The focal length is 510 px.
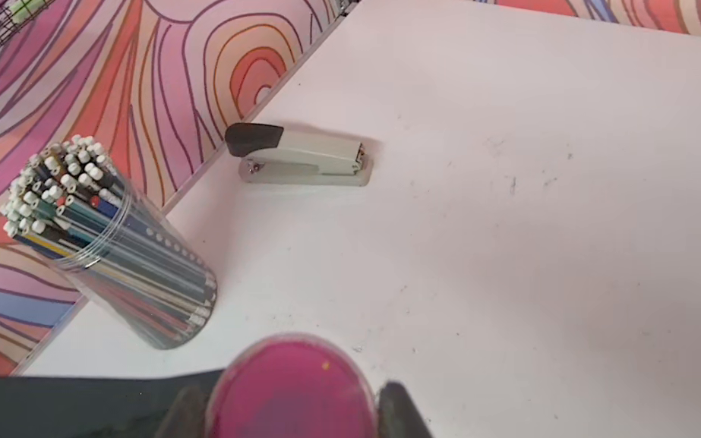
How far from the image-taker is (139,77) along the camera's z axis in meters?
0.551

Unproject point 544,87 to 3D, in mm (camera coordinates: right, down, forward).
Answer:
(186, -123, 505)

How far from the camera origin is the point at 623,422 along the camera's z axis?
35.3 cm

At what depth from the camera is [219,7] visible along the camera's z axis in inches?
23.26

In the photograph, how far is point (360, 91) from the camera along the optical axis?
1.907 ft

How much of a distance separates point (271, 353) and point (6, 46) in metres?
0.499

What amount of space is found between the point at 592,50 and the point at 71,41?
1.732 ft

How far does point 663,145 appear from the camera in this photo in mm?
438

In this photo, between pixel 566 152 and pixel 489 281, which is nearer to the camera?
pixel 489 281

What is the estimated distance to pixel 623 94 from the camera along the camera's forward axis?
0.475 meters

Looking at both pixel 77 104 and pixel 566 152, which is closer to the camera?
pixel 566 152

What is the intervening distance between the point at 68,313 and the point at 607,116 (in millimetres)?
607

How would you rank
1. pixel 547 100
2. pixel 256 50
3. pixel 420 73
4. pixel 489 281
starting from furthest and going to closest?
pixel 256 50 → pixel 420 73 → pixel 547 100 → pixel 489 281

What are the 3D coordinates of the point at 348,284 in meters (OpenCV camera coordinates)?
(-0.005, 0.048, 0.456)

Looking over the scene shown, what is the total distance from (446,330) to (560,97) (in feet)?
0.782

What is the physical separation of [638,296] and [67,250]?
0.399 m

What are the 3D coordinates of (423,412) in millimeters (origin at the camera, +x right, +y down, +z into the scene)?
(47, 120, 387)

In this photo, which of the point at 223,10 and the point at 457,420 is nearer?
the point at 457,420

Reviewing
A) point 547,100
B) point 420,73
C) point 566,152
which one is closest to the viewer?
point 566,152

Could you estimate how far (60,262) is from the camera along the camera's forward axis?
14.27 inches

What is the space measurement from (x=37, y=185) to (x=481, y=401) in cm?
33.5

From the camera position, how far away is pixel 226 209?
0.546 metres

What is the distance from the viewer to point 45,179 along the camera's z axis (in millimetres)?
354
